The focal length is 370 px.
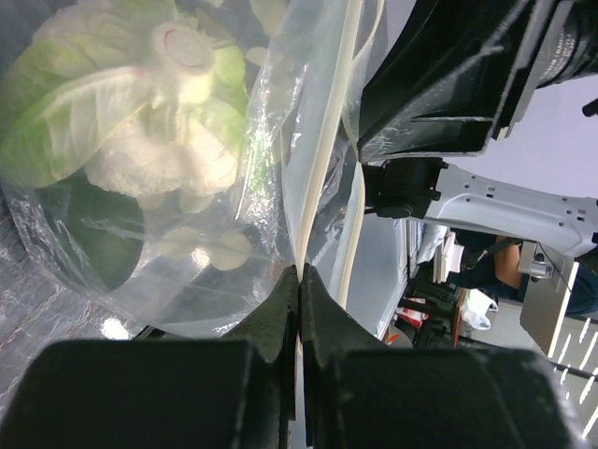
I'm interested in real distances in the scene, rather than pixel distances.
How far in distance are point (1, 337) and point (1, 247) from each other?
0.178 ft

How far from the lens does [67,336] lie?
248 mm

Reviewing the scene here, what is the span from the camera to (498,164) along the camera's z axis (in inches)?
30.00

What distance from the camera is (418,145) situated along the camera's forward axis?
0.226 meters

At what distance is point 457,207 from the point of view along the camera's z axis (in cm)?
46.7

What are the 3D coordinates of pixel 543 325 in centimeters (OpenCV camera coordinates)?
(65.5, 27.1, 99.2)

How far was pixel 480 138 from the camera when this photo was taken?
22.2 cm

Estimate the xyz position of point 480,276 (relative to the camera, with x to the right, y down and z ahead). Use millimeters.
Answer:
(761, 217, 1571)

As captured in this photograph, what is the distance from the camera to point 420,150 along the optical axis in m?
0.226

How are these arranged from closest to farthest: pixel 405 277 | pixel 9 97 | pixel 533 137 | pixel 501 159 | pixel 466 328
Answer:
pixel 9 97 → pixel 533 137 → pixel 501 159 → pixel 405 277 → pixel 466 328

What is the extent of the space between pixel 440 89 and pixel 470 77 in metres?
0.020

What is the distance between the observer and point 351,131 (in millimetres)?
226

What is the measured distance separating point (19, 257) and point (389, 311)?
879 mm

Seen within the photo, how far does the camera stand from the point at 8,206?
0.669 ft

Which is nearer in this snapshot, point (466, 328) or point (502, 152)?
point (502, 152)

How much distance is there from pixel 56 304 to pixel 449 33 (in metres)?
0.297

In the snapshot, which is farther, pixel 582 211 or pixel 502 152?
pixel 502 152
